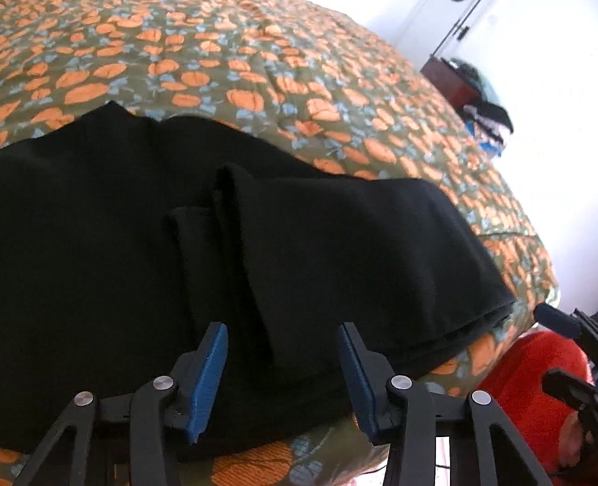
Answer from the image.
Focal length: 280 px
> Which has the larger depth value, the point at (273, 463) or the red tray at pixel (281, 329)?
no red tray visible
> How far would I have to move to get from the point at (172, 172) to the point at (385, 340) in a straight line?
18.6cm
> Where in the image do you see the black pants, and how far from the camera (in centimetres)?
(113, 247), 14.2cm
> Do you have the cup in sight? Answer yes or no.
no
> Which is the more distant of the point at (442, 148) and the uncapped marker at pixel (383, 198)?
uncapped marker not visible
